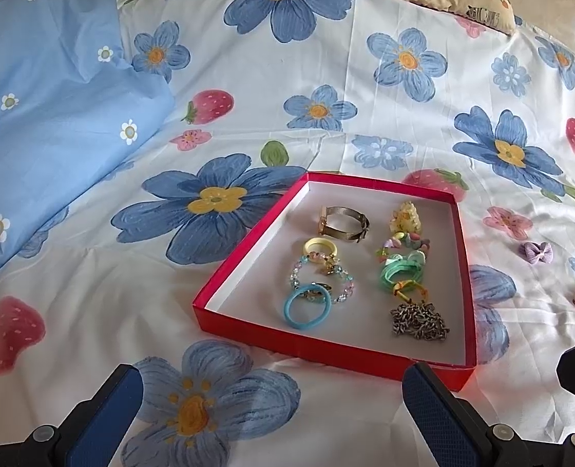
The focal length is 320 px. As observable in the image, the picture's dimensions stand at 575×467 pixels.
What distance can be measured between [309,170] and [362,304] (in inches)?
11.63

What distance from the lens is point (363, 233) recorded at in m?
0.346

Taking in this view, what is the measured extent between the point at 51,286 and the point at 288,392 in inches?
11.69

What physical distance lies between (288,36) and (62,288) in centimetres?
61.7

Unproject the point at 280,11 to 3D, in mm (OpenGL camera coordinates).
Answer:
(-8, 481, -556)

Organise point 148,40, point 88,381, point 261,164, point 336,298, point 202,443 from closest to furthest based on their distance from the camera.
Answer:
point 202,443
point 88,381
point 336,298
point 261,164
point 148,40

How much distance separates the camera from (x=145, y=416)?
0.178m

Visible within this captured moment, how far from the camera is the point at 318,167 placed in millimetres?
517

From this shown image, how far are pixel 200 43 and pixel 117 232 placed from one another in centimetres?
50.4

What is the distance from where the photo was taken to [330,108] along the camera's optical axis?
0.619 m

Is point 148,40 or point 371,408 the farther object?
point 148,40

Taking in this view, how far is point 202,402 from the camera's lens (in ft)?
0.603

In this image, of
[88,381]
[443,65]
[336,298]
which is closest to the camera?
[88,381]

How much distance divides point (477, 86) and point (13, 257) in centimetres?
92.7

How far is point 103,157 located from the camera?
494mm

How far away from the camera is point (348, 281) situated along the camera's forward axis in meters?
0.288

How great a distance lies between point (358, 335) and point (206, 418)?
0.426ft

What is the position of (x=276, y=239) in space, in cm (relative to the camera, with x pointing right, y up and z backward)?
(-1.2, -0.7, -35.5)

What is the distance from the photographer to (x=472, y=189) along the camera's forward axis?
44.0 centimetres

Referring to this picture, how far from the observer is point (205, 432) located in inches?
6.54

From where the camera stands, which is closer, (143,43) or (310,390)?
(310,390)

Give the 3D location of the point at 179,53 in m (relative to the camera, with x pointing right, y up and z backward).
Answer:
(-0.246, 0.439, -0.635)

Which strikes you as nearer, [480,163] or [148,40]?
[480,163]
